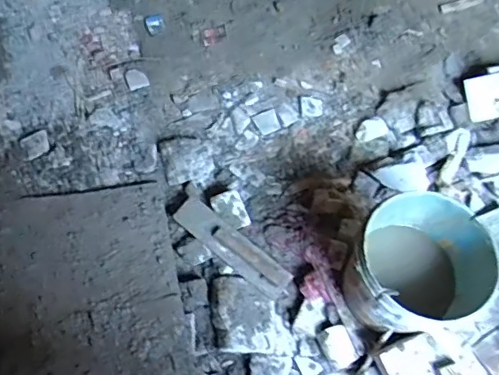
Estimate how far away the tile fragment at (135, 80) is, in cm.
183.9
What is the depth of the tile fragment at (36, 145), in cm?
168.5
